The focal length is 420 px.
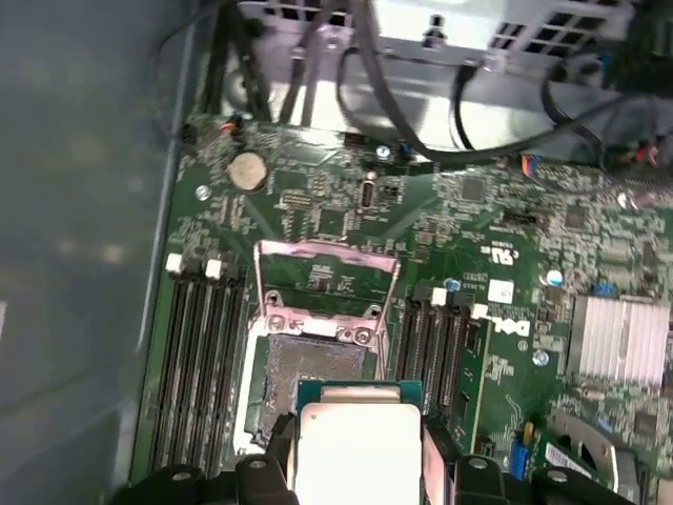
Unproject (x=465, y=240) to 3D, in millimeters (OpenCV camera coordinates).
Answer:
(71, -10, 228)

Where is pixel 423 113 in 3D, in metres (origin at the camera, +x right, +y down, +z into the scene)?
(0.052, -0.085, 0.244)

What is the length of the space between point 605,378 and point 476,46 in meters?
0.181

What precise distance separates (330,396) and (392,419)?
2.3cm

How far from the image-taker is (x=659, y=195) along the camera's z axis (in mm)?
226

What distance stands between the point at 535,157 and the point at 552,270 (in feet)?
0.205

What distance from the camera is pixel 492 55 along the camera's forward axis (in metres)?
0.240

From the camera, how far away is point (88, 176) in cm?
15.6

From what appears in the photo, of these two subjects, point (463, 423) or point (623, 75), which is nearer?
point (623, 75)

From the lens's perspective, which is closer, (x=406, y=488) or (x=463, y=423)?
(x=406, y=488)

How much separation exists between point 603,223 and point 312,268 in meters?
0.162

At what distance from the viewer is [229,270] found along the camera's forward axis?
0.687 feet

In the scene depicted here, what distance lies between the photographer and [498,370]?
0.226 m

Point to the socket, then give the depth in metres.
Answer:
(314,358), 0.223 metres

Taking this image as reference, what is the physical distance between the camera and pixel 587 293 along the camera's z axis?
8.88 inches

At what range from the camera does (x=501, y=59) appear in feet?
0.795

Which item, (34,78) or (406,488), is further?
(406,488)

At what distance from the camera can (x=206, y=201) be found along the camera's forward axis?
0.230m
